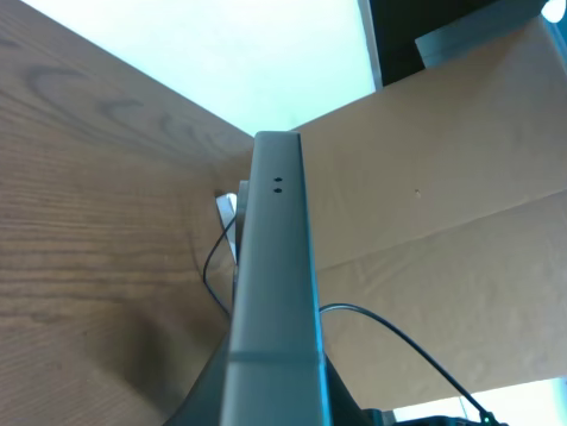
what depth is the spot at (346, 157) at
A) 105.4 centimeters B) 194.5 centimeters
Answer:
A) 105.4 centimeters
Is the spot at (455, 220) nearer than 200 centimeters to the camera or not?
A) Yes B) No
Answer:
A) Yes
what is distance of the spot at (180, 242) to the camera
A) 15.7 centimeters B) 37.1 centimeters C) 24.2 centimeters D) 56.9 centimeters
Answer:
D) 56.9 centimeters
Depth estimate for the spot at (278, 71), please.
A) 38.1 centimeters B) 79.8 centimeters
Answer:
B) 79.8 centimeters
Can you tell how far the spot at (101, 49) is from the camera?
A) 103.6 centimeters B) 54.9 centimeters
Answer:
B) 54.9 centimeters
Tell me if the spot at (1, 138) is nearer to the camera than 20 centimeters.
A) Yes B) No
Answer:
B) No
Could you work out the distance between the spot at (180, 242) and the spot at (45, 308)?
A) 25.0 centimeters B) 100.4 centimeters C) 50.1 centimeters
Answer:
A) 25.0 centimeters
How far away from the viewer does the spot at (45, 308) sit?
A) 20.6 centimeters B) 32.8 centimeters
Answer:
B) 32.8 centimeters
